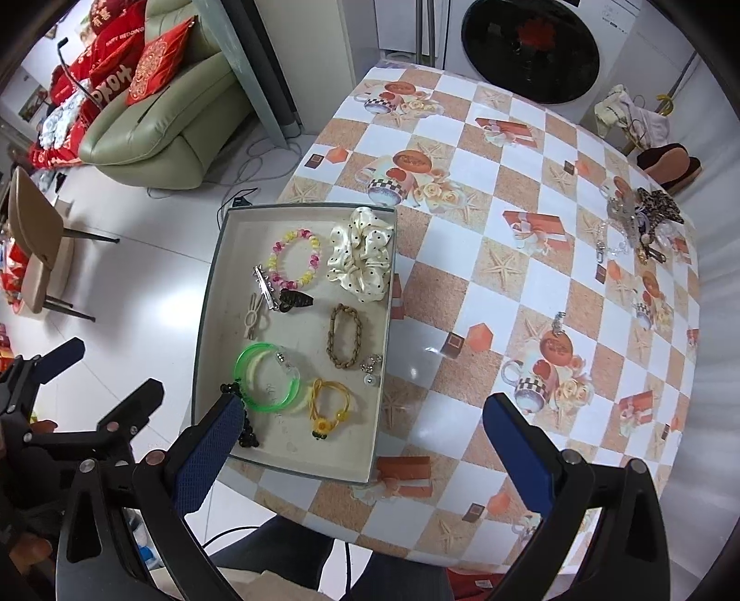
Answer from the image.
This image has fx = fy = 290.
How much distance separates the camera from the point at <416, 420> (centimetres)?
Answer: Approx. 28.9 centimetres
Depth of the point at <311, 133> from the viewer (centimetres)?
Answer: Approx. 104.5 centimetres
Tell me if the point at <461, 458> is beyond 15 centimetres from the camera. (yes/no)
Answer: Yes
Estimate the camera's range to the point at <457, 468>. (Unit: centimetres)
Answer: Approx. 27.4 centimetres
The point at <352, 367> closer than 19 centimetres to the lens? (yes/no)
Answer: No
